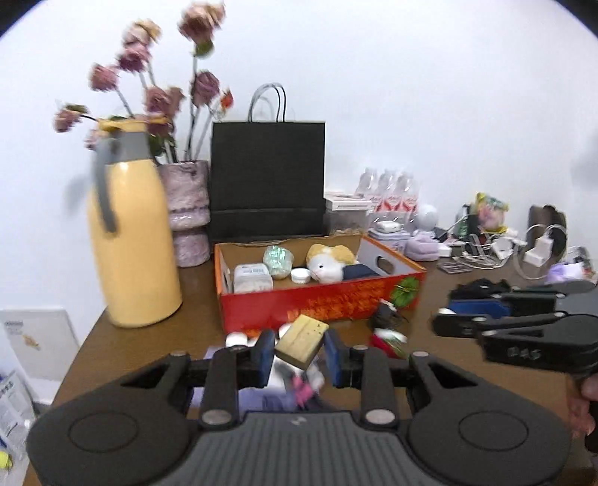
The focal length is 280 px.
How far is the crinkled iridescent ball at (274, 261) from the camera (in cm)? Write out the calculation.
True size ≈ 5.7 cm
Opposite edges: (263, 258), (292, 266)
Size in pixels = √((292 - 263)² + (266 - 258)²) = 30 px
Depth = focal length × true size / size in pixels = 280 × 5.7 / 30 = 53.2 cm
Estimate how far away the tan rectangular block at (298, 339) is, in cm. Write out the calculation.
True size ≈ 2.2 cm
Opposite edges: (285, 333), (319, 350)
Size in pixels = √((319 - 285)² + (350 - 333)²) = 38 px
Depth = focal length × true size / size in pixels = 280 × 2.2 / 38 = 16.2 cm
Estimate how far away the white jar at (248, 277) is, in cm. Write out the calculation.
True size ≈ 6.4 cm
Opposite edges: (233, 279), (271, 275)
Size in pixels = √((271 - 233)² + (279 - 275)²) = 38 px
Depth = focal length × true size / size in pixels = 280 × 6.4 / 38 = 47.2 cm
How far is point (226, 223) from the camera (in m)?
0.587
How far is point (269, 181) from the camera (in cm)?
57.3
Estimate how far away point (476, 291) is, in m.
0.451
